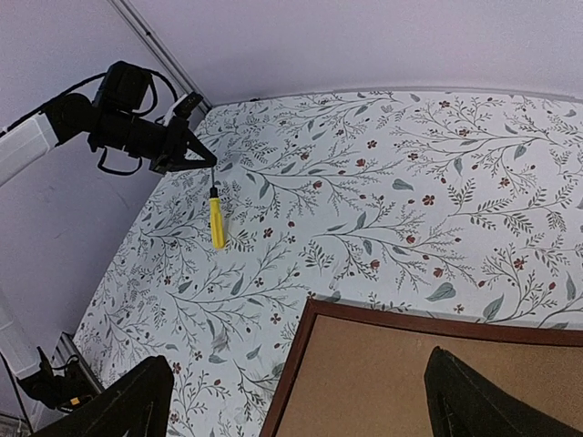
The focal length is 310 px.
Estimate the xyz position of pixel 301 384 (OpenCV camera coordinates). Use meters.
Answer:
(0.009, 0.186, 0.311)

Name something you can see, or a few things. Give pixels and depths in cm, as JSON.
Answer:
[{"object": "screwdriver", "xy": [217, 223], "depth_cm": 49.5}]

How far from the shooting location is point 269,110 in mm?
658

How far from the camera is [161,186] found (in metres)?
0.69

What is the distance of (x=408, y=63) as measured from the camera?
0.47 metres

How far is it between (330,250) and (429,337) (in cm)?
17.1

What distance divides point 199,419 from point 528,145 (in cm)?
58.7

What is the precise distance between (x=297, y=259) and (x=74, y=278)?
0.57m

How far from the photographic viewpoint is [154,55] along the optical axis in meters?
0.69

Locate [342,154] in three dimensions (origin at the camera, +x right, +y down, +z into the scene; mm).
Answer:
(79, -101, 487)

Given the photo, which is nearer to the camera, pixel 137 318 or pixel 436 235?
pixel 436 235

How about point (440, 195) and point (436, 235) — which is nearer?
point (436, 235)

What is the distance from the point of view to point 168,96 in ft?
2.50

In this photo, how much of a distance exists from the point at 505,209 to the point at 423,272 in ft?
0.43

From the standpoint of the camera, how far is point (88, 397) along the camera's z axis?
1.299ft

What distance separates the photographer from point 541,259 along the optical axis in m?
0.27

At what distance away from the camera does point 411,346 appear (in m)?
0.28

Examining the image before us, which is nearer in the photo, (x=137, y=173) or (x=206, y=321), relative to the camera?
(x=206, y=321)
